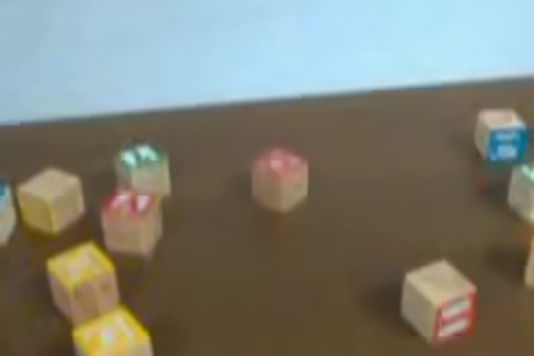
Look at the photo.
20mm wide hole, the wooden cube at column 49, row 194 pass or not No
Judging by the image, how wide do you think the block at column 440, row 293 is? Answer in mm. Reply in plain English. The estimated width of the block at column 440, row 293 is 47mm.
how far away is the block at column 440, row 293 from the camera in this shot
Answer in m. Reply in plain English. The distance from the camera to the block at column 440, row 293 is 0.399m.
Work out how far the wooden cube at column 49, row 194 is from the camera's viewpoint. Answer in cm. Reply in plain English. In this image, the depth of the wooden cube at column 49, row 194 is roughly 48.1cm.
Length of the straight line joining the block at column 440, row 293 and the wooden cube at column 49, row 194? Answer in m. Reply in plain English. distance from the block at column 440, row 293 to the wooden cube at column 49, row 194 is roughly 0.266m
